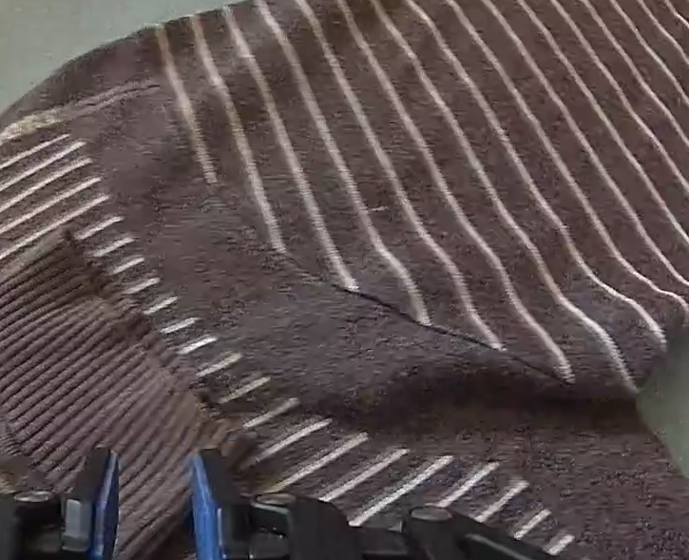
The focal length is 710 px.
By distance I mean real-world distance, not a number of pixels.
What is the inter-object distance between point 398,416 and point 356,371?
17mm

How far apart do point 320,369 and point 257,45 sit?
137 mm

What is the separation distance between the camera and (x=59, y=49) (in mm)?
294

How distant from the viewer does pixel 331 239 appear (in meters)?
0.226

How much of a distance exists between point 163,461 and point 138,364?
0.106ft

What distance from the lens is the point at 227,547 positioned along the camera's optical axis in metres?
0.090

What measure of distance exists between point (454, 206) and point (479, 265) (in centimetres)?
2.8

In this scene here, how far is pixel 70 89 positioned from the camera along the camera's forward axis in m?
0.262

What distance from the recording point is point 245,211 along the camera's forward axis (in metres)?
0.232

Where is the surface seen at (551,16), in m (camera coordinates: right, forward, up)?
(0.092, 0.275, 0.107)

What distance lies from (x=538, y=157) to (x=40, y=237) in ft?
0.577

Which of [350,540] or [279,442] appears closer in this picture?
[350,540]

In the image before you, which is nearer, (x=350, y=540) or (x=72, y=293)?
(x=350, y=540)

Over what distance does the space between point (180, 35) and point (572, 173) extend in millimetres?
164

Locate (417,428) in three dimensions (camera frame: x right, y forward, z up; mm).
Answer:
(21, 194, -40)

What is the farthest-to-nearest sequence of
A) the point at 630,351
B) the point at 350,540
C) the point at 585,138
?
the point at 585,138 → the point at 630,351 → the point at 350,540

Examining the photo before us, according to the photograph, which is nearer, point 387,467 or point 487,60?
point 387,467

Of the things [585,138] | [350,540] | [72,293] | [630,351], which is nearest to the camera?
[350,540]

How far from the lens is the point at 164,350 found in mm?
203

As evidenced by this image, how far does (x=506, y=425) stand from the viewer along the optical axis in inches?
7.57

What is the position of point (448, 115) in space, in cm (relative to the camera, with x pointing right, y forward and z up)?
(3.9, 24.9, 5.8)

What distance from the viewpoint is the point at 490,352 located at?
0.635 feet

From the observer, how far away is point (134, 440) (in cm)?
18.6
